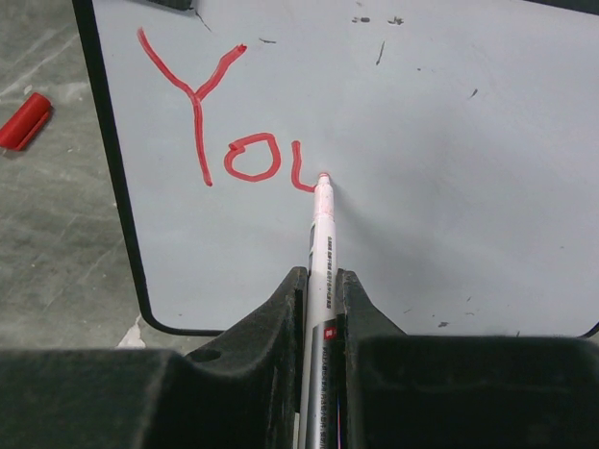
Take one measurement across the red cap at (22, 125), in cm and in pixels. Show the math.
Physical size ≈ 4.1 cm
Endpoints: (3, 147), (47, 99)
Size in the image = √((47 − 3)² + (147 − 99)²) = 65 px
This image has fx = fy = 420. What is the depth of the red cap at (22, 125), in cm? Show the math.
Distance = focal length × physical size ÷ size in the image = 420 × 4.1 ÷ 65 = 26.5 cm
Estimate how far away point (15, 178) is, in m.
0.265
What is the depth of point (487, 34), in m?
0.150
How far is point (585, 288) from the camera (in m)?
0.258
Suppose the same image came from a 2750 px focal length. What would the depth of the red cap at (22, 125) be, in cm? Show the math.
Distance = focal length × physical size ÷ size in the image = 2750 × 4.1 ÷ 65 = 173.5 cm
